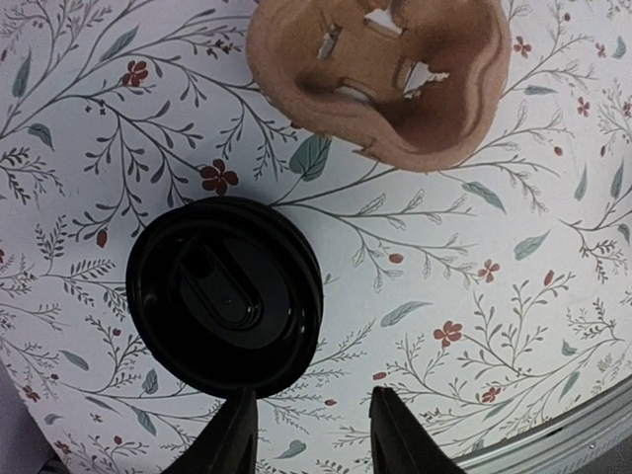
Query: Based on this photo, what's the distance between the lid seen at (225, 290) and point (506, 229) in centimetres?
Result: Just about 16.2 cm.
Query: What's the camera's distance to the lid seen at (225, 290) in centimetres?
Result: Its depth is about 15.6 cm.
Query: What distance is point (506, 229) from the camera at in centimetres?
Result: Its depth is about 18.0 cm.
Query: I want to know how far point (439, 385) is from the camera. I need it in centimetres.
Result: Maybe 20.2 cm.
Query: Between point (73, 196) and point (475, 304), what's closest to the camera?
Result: Point (73, 196) is nearer.
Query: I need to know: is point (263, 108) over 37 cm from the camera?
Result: Nope.
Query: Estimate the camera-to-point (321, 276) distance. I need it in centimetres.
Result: I'd say 17.7 cm.
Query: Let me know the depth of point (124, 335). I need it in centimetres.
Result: It's about 18.2 cm away.
